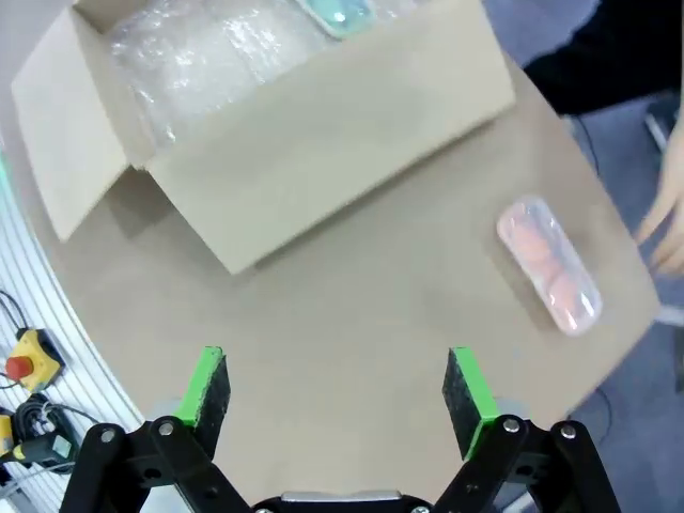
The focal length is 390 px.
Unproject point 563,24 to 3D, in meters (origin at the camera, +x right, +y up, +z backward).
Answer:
(0.933, 1.008, -1.208)

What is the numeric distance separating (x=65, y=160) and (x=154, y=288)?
6.49 inches

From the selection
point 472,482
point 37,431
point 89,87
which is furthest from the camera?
point 37,431

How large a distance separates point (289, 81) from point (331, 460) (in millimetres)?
377

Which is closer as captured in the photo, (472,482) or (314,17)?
(472,482)

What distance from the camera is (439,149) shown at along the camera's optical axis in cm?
38.5

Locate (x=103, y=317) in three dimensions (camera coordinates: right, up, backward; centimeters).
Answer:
(-27.4, -6.3, -37.9)

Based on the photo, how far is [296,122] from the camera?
302 mm

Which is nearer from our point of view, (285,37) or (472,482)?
(472,482)

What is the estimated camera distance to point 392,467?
38.7 centimetres

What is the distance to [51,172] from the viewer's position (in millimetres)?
295

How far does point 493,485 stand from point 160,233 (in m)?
0.393

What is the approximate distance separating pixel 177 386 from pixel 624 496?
205.3cm

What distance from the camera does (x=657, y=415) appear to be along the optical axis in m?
1.257

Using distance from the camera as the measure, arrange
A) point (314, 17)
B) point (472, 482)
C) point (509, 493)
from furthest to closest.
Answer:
point (509, 493), point (314, 17), point (472, 482)

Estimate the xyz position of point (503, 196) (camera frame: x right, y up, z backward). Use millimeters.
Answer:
(174, 72, -387)

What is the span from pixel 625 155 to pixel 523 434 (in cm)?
166.6

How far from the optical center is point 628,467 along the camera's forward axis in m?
1.255

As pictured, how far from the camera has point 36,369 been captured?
46.3 cm

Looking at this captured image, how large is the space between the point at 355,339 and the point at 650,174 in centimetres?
161.4

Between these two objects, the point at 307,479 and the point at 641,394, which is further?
the point at 641,394

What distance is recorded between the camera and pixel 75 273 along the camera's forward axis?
37.9 centimetres

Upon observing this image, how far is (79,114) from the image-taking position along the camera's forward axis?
0.914ft
